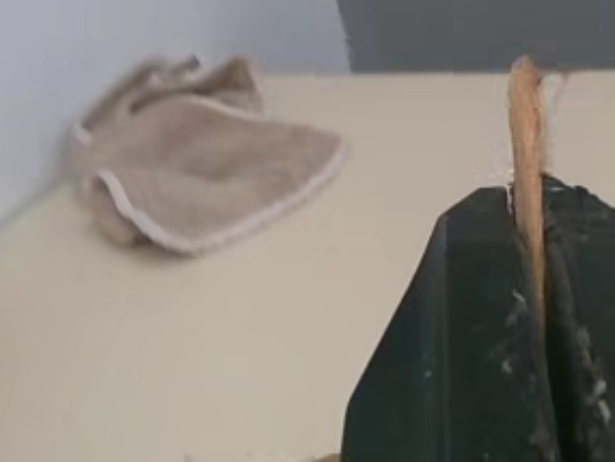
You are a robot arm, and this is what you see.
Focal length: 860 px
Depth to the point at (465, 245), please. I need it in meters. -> It's 0.075 meters away.
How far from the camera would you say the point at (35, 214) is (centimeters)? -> 75.3 centimeters from the camera.
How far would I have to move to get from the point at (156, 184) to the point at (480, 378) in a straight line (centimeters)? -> It's about 68.1 centimeters.
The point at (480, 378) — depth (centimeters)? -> The point at (480, 378) sits about 6.2 centimeters away.
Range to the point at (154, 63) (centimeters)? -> 90.5 centimeters from the camera.
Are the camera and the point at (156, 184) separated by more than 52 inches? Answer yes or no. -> no
